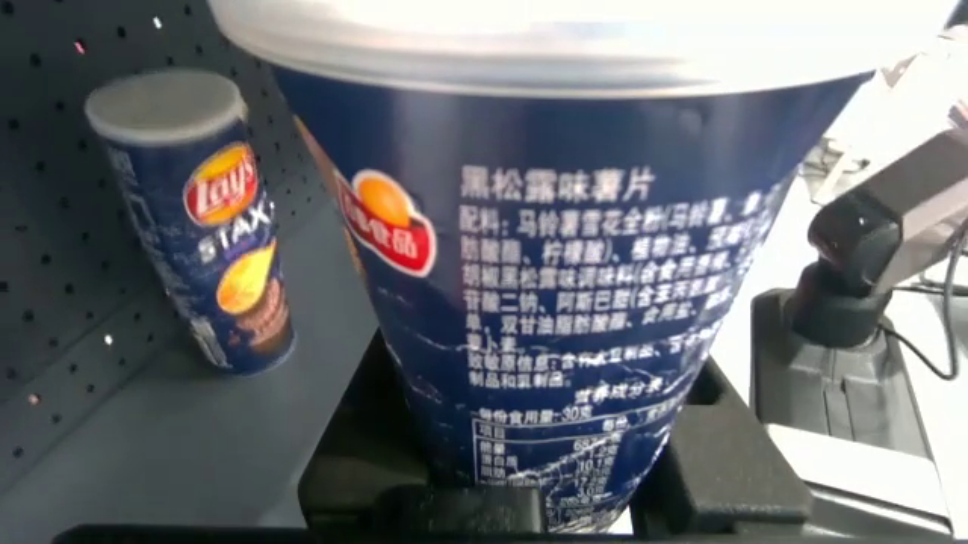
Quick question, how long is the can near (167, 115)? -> Estimated 8.1 inches.
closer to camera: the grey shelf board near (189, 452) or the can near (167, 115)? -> The can is closer.
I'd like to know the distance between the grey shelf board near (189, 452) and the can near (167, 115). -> That's roughly 8.5 inches.
